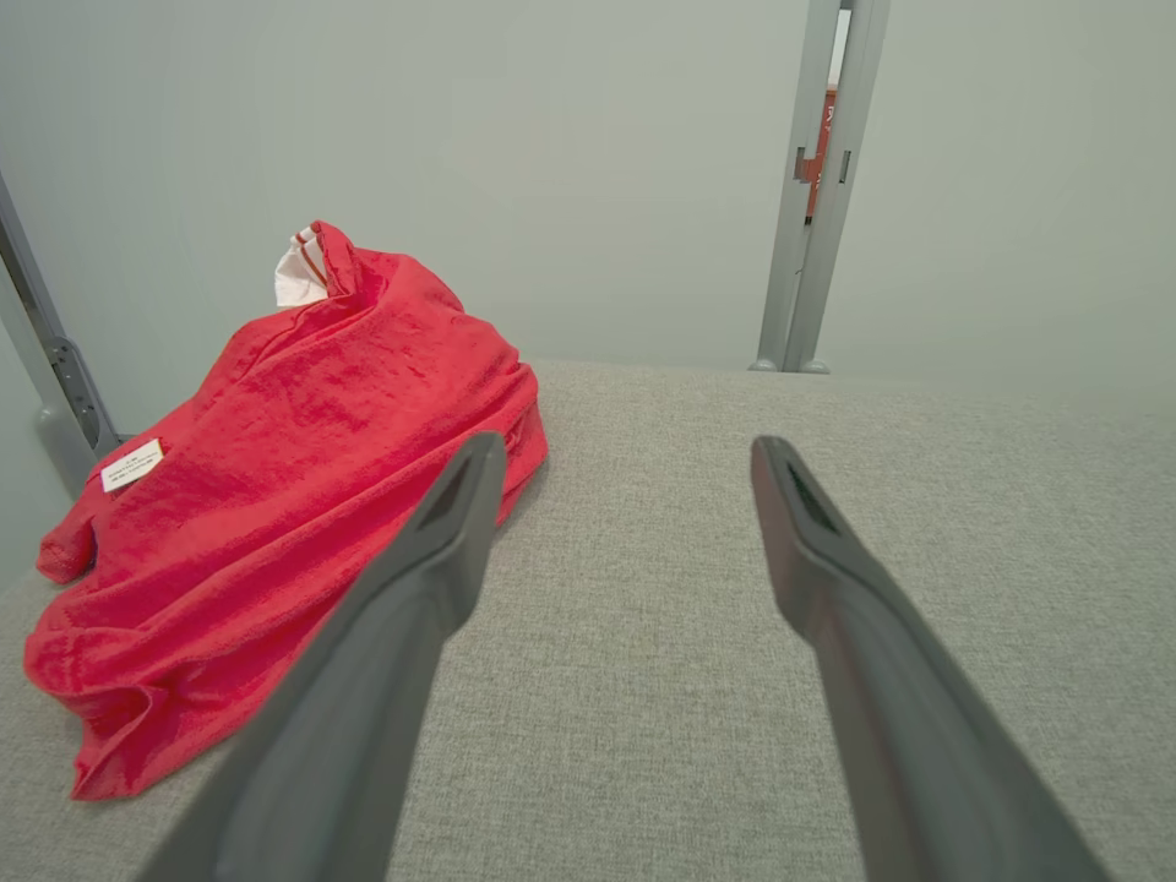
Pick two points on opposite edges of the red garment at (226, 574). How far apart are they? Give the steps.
Real size ≈ 23.7 cm
Edges: (83, 736), (462, 311)
Size in the image = √((462 − 83)² + (736 − 311)²) = 569 px
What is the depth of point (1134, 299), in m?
0.712
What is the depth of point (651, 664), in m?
0.234
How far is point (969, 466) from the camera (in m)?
0.347
